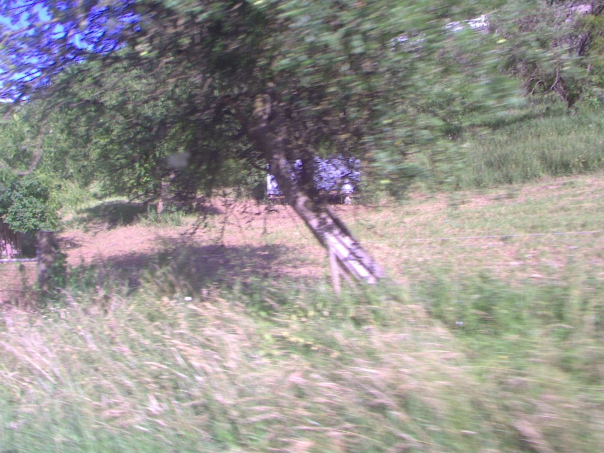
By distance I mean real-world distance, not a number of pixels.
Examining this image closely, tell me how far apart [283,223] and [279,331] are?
1601cm

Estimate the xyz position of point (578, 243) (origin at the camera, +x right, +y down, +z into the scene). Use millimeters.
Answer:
(5882, 359, 10285)

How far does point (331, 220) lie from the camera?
6.67m

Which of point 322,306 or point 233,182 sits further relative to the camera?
point 233,182

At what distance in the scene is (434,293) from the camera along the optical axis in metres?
5.65

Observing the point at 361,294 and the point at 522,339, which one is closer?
the point at 522,339

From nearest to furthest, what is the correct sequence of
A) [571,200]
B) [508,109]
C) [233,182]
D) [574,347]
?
[508,109]
[574,347]
[233,182]
[571,200]

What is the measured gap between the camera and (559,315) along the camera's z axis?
15.3 feet

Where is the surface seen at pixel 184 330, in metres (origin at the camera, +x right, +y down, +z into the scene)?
(-1.14, 0.97, 4.56)

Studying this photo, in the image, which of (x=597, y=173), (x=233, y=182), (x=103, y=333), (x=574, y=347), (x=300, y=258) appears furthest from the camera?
(x=597, y=173)

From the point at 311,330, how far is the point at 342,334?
383mm

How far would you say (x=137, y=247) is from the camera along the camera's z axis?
1852cm

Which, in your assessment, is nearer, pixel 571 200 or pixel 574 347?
pixel 574 347

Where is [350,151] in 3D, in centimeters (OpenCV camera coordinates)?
(80, -120, 806)

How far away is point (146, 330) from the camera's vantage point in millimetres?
5549

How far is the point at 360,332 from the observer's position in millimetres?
5395

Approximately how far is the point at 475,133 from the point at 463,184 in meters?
0.62

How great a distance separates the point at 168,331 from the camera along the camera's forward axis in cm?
563

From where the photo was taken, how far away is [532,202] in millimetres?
16892

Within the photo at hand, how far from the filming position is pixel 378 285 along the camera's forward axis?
6029 millimetres

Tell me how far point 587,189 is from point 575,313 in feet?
51.5

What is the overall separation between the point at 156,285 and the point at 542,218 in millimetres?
11264

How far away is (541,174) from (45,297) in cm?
2144
